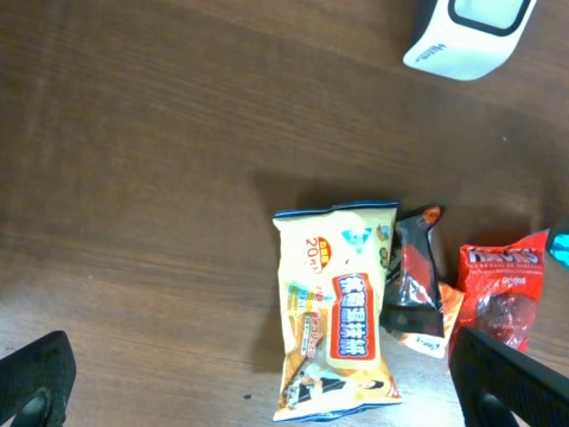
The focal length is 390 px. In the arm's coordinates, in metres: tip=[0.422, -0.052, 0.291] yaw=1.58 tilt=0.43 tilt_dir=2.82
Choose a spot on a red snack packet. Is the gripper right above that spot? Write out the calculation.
Red snack packet: pixel (499, 268)
Going straight down, the gripper lands at: (221, 232)
Offset right in the image ~ 0.289 m
Offset up in the image ~ -0.035 m
Image right, in the arm's axes = (cos(yaw), sin(yaw)) = (cos(1.58), sin(1.58)) = (-0.009, 1.000)
Image up, in the arm's axes = (-sin(yaw), cos(yaw)) = (-1.000, -0.009)
Move = offset right * image right + offset up * image up = 0.289 * (-0.009, 1.000) + (-0.035) * (-1.000, -0.009) = (0.032, 0.289) m
New position = tip + move = (0.422, -0.052) + (0.032, 0.289) = (0.454, 0.237) m
Length of the move = sqrt(0.032**2 + 0.289**2) = 0.291 m
Lined up (within 0.02 m)? 0.291 >= 0.02, so no
